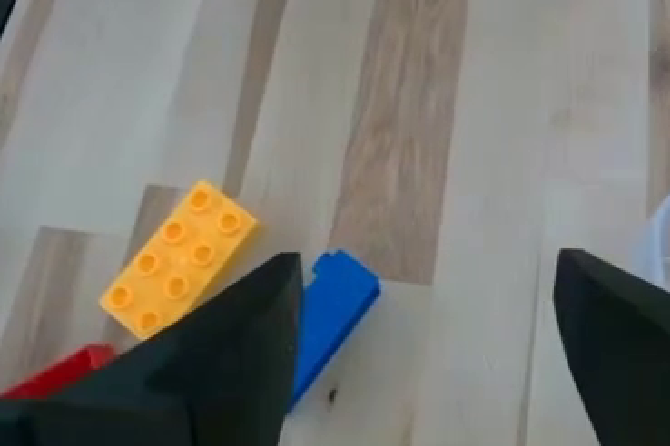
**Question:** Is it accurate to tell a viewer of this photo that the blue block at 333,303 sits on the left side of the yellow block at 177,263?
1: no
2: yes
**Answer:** 1

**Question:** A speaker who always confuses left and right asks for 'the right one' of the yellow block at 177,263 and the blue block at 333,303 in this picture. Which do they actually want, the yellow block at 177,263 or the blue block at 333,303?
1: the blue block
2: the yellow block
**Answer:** 2

